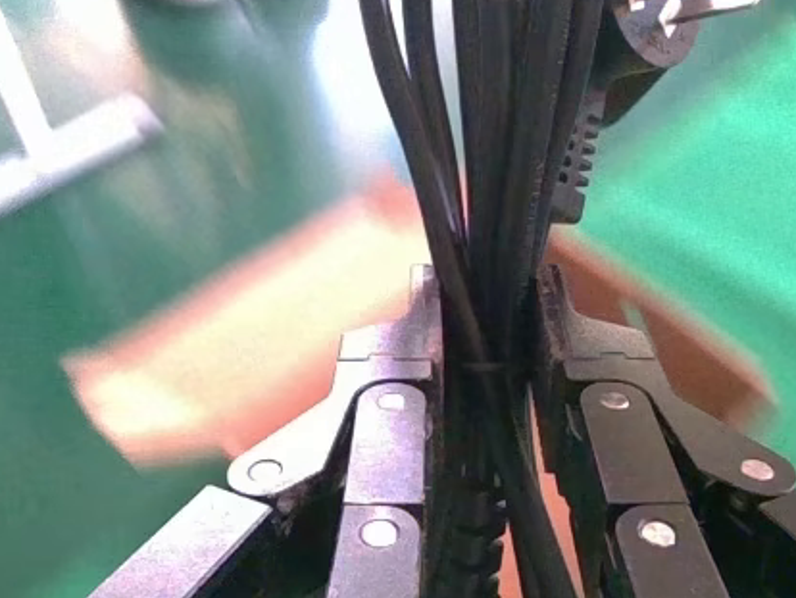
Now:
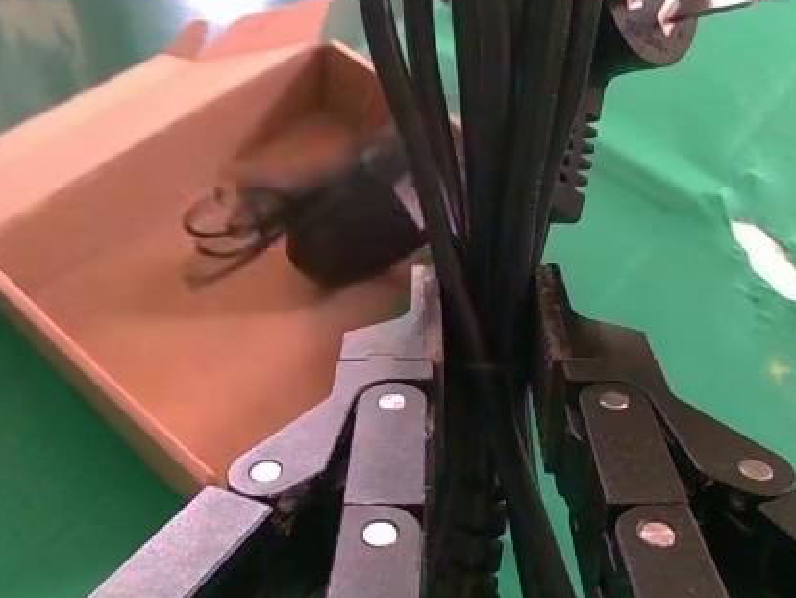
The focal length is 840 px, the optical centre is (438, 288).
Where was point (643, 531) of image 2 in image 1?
on the gripper
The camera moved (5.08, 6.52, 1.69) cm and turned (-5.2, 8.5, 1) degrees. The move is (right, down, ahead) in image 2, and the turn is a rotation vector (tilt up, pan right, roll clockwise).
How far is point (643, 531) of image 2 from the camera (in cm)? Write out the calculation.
Same point in image 1: it moves with the camera, so can't triangulate
Depth by eye ≈ 10.0 cm
